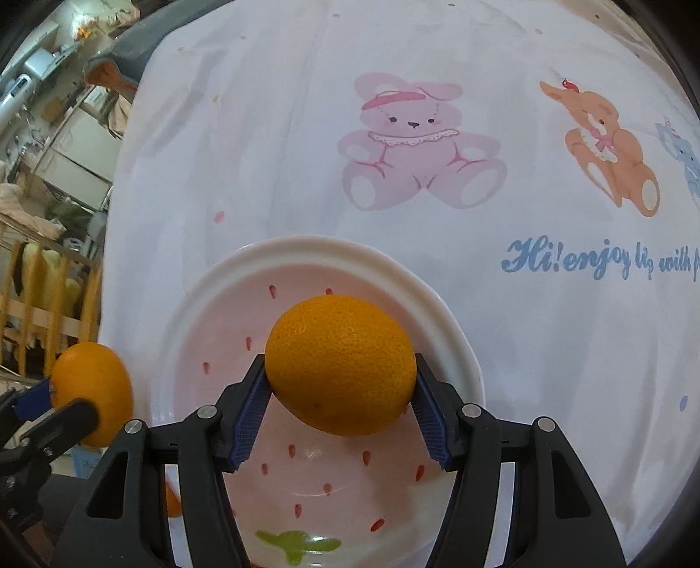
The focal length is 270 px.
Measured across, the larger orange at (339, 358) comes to 2.3 inches.
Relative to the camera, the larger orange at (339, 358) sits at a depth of 3.5 inches.
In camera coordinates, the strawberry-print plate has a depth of 4.8 inches.
